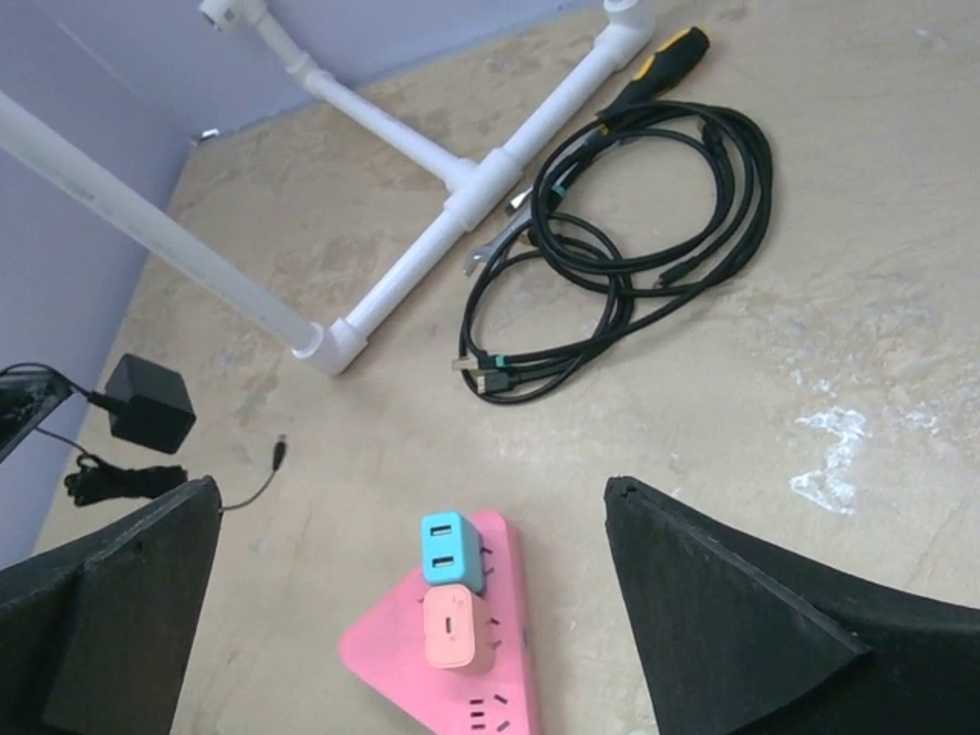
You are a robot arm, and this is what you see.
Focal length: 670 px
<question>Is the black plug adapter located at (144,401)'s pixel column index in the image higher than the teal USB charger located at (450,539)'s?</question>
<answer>no</answer>
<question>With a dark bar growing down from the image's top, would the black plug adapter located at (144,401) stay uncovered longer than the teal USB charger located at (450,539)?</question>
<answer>no</answer>
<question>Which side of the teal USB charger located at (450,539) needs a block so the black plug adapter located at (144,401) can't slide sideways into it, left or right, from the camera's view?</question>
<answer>left</answer>
